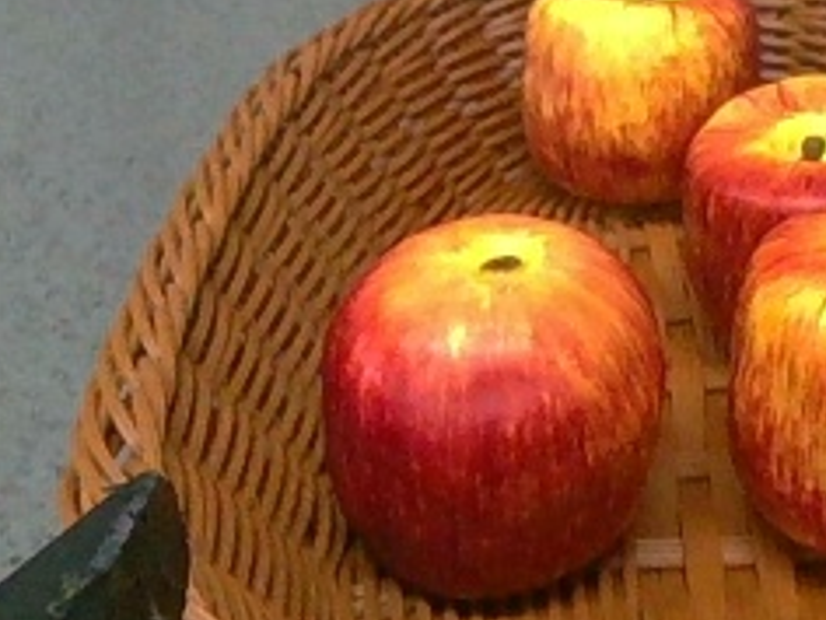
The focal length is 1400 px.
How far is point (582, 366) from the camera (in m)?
0.26
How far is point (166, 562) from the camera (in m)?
0.10
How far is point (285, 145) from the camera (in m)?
0.35
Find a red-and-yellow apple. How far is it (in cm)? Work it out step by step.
Location: (495, 366)
Opposite edges: (493, 215), (493, 597)
Apparent span = 597 − 215 = 382 px
Real span ≈ 7.5 cm
Distance from the camera = focal length × real span / apparent span = 1400 × 7.5 / 382 = 27.5 cm
